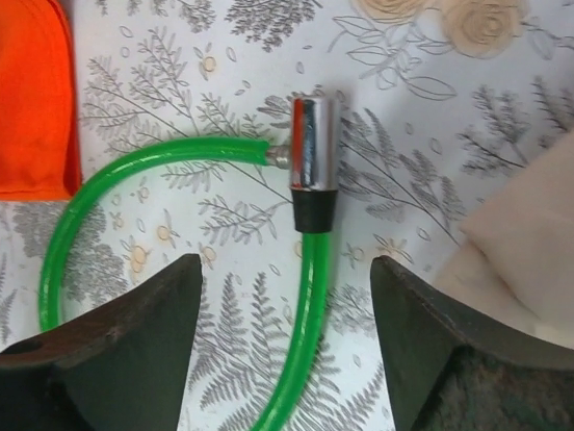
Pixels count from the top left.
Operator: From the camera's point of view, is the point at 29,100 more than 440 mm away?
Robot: Nope
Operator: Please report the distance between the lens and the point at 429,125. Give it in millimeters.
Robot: Estimated at 184 mm.
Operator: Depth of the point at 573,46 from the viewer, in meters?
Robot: 0.16 m from the camera.
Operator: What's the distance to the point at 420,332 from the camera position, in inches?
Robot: About 4 in.
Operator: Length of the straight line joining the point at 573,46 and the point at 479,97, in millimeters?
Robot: Roughly 35 mm.
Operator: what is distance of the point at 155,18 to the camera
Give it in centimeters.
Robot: Approximately 25 cm.
